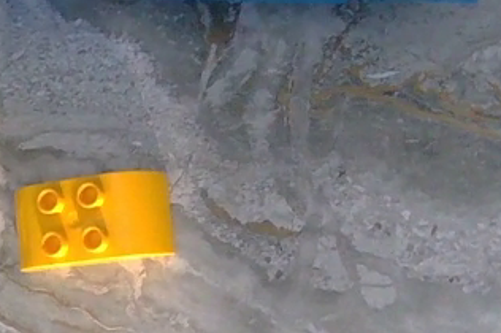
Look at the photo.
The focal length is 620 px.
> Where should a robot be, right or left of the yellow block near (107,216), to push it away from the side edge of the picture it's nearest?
left
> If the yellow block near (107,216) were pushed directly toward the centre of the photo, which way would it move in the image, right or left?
right
